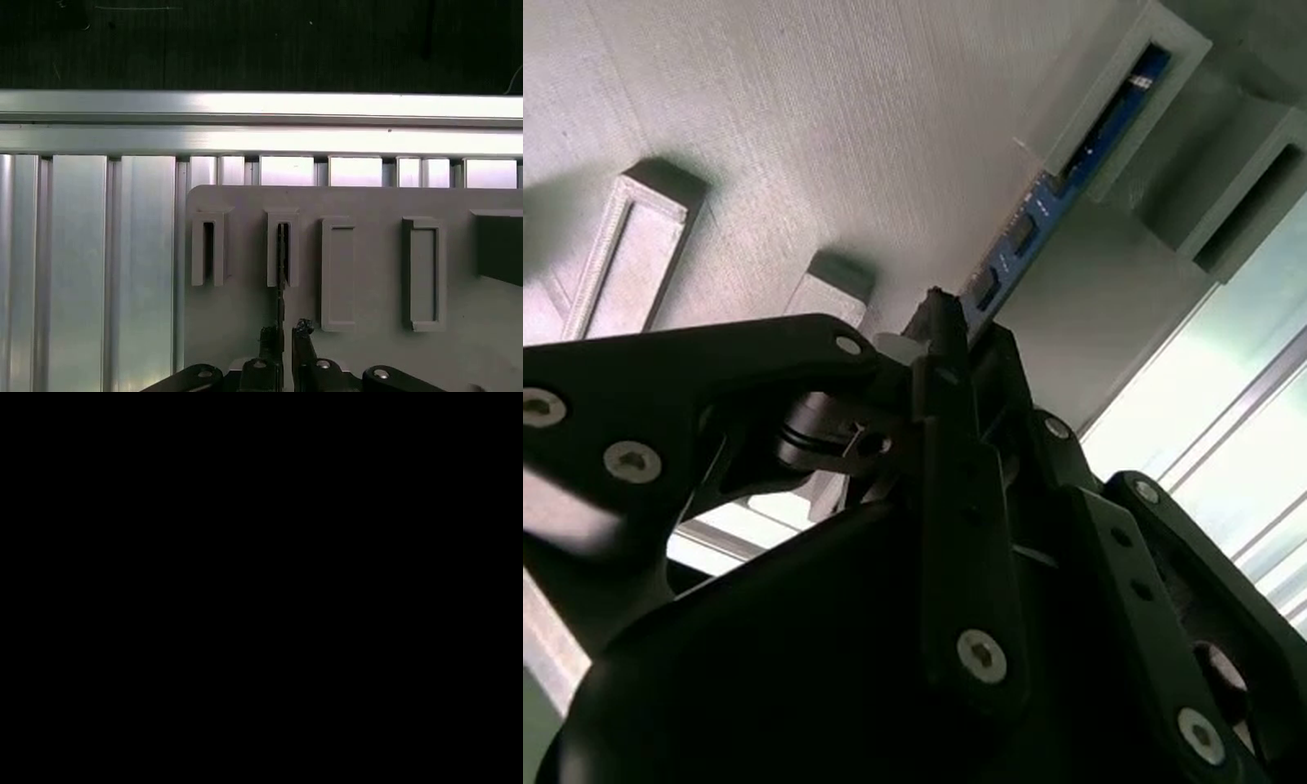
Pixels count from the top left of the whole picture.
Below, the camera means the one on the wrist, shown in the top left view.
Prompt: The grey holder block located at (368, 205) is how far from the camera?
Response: 17.9 centimetres

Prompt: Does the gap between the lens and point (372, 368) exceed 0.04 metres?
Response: yep

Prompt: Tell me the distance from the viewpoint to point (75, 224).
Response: 18.3 centimetres

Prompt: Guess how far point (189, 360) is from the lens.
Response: 17.8 centimetres

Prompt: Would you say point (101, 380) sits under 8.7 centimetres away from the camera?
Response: nope

